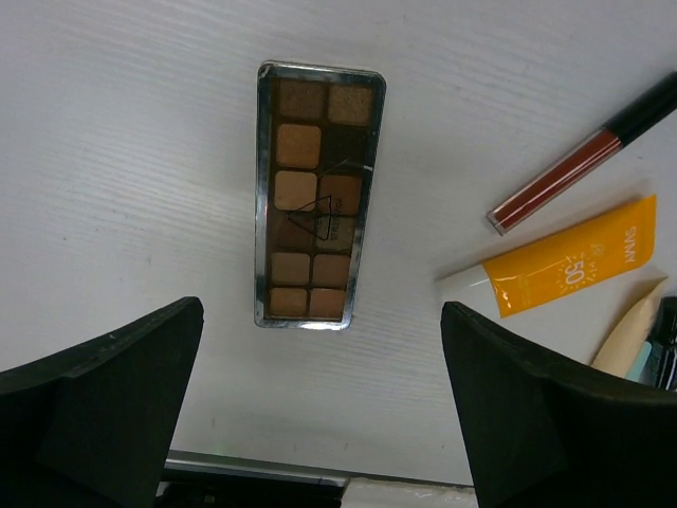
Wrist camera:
lens-to-surface at x=89, y=92 distance - 17 cm.
measured depth of the surface at x=288, y=380 - 26 cm.
depth to the surface at x=90, y=470 - 8 cm.
the surface at x=288, y=380 to the surface at x=90, y=470 dist - 18 cm.
distance from camera to the surface at x=236, y=47 - 16 cm.
camera distance the surface at x=294, y=340 minus the surface at x=546, y=439 - 17 cm.
distance camera to the surface at x=432, y=337 - 25 cm.
